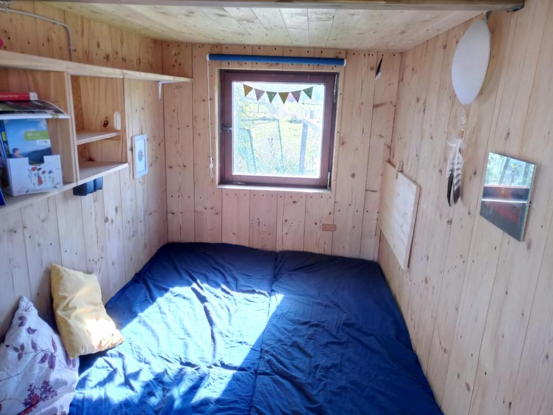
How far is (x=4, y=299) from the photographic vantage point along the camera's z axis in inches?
60.9

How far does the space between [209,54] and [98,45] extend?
3.24 feet

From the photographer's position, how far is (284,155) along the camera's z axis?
3291 mm

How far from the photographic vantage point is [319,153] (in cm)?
325

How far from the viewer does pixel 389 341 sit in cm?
217

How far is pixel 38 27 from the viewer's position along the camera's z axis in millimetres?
1662

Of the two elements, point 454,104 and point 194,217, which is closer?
point 454,104

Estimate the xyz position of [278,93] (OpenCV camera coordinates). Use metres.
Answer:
(0.02, -0.93, 3.14)

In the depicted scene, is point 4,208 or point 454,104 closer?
point 4,208

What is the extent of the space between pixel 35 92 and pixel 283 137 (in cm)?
205

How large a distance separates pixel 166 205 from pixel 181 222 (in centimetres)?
20

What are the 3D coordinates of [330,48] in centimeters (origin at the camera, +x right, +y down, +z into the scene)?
(41, -119, 290)

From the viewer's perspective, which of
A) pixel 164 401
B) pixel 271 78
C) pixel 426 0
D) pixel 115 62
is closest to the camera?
pixel 426 0

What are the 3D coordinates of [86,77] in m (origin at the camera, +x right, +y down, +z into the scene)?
(-0.97, -0.66, 1.96)

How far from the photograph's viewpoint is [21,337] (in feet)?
4.92

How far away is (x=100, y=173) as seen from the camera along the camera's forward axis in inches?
70.6

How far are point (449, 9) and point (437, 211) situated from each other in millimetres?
969

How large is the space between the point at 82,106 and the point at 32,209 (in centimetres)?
61

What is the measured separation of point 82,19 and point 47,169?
3.39ft

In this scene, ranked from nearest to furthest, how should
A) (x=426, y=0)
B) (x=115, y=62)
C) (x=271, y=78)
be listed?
(x=426, y=0) → (x=115, y=62) → (x=271, y=78)

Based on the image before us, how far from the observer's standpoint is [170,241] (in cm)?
341

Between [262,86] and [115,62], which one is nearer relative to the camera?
[115,62]

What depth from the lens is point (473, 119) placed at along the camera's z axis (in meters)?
1.56
